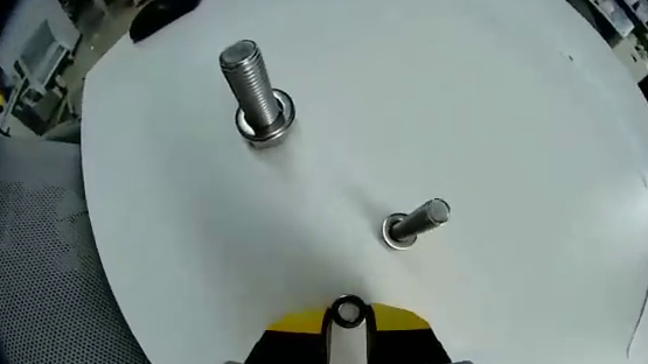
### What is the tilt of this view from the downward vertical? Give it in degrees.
19

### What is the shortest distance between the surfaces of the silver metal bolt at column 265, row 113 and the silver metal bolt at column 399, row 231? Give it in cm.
7

